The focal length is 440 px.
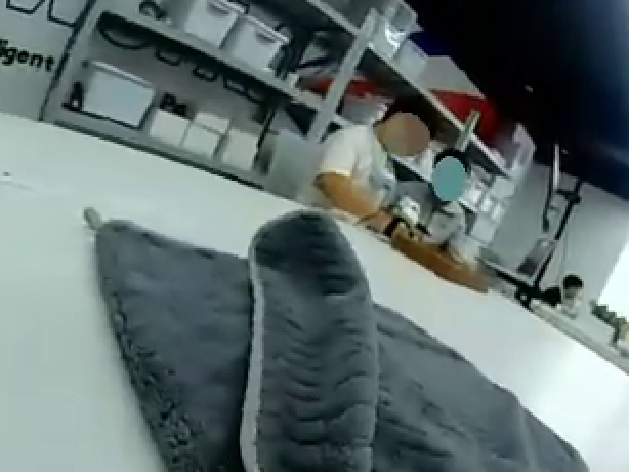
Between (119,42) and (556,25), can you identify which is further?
(556,25)

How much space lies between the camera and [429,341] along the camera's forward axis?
44.8cm

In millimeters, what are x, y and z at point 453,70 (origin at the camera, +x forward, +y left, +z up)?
(4285, -1482, 1816)

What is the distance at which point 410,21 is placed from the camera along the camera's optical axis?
9.356ft

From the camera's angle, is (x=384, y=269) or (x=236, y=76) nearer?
(x=384, y=269)

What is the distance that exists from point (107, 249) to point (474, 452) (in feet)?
0.912

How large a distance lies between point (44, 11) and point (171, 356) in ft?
8.696

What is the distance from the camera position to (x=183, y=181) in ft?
2.742

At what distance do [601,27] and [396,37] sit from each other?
156.5 centimetres

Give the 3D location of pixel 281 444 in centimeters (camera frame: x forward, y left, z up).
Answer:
(14.7, 1.2, -7.6)

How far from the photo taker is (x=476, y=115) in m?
3.642

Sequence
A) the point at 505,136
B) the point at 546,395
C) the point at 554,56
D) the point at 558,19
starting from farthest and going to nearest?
the point at 505,136 → the point at 554,56 → the point at 558,19 → the point at 546,395

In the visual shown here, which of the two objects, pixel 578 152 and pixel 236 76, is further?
pixel 578 152

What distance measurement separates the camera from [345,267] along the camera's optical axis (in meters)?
0.341

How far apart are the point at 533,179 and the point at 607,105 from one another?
7.417 ft

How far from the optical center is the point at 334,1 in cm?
310.1

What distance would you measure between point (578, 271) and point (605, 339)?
2.562 m

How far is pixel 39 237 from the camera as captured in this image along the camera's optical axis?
277 mm

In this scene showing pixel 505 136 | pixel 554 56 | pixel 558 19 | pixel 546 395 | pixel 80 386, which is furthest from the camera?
pixel 505 136

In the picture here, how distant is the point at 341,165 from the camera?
1634 millimetres

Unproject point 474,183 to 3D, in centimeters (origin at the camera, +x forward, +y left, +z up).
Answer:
(406.7, -156.7, 54.7)

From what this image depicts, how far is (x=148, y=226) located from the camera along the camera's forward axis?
423 millimetres

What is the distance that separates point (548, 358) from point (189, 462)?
84.6cm
